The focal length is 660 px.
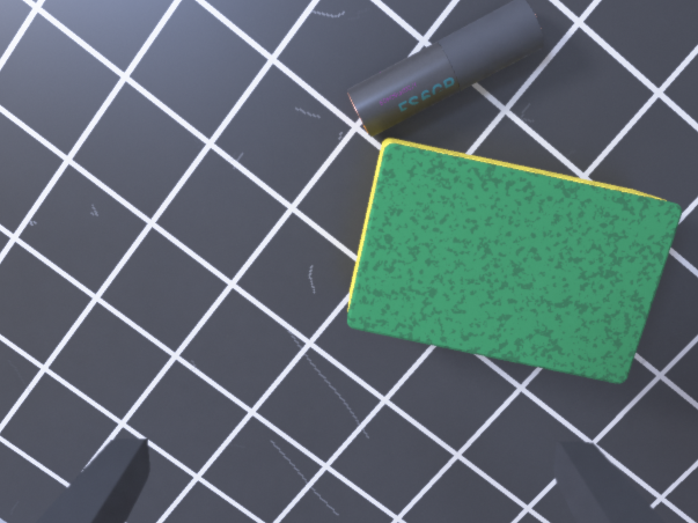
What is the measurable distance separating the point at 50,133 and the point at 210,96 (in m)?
0.061

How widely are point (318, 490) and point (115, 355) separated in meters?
0.099

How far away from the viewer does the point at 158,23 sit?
233 millimetres

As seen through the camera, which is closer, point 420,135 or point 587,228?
point 587,228

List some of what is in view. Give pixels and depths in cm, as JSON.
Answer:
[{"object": "sponge", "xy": [508, 260], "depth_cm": 21.2}, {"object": "battery", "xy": [447, 66], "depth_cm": 21.6}]

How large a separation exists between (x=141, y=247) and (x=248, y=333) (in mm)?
53

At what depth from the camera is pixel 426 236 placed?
0.211m

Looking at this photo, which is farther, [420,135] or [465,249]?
[420,135]

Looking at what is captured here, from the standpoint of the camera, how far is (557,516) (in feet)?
0.899

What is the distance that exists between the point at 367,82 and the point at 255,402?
0.132m

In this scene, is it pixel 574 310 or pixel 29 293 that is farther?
pixel 29 293

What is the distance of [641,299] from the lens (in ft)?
0.703

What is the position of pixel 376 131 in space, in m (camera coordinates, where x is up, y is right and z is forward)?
(0.045, 0.009, 0.226)

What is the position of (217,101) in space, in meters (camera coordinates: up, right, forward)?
(0.058, -0.048, 0.238)

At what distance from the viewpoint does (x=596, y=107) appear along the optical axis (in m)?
0.235

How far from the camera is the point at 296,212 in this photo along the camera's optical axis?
0.247 m

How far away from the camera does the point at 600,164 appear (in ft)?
0.787

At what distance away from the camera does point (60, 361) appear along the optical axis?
0.264 m
